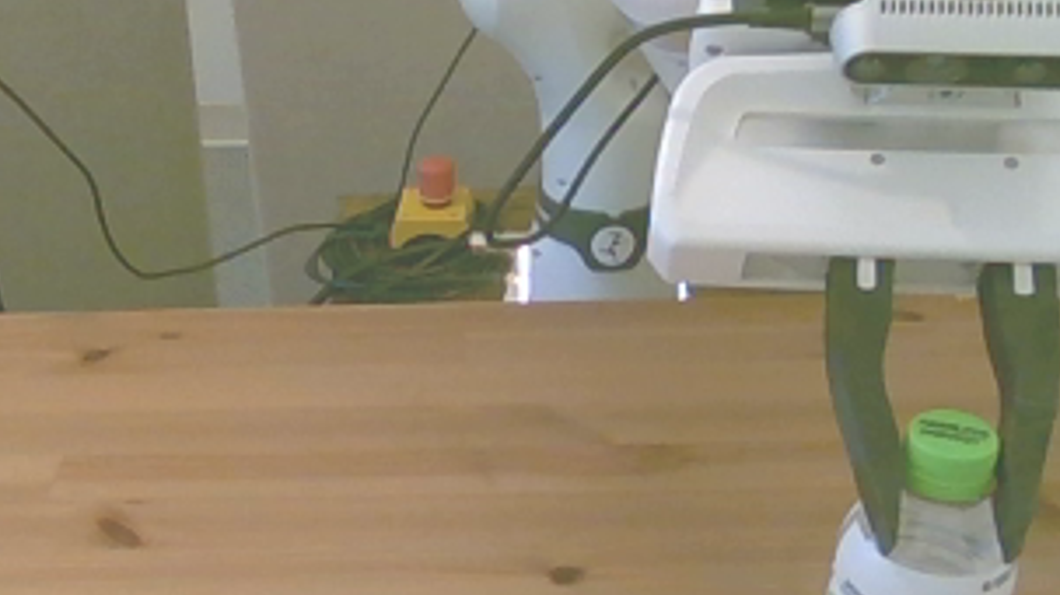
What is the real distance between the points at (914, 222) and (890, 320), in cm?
3.5
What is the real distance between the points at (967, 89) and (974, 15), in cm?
2.4
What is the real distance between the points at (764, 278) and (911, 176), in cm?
6.0
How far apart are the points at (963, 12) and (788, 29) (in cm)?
5.7
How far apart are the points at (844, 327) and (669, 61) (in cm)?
17.9
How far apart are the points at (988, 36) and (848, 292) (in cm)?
10.1
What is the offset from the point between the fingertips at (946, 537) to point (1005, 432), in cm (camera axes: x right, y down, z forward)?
1.9, -3.4, -0.1
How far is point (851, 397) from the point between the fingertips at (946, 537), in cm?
5.4
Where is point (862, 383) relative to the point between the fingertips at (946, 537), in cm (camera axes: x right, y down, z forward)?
-2.3, -5.0, 1.1
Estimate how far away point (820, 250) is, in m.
0.466
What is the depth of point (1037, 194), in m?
0.460
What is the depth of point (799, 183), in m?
0.473
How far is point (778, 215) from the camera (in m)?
0.470
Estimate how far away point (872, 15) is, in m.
0.470
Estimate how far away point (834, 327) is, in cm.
46.3
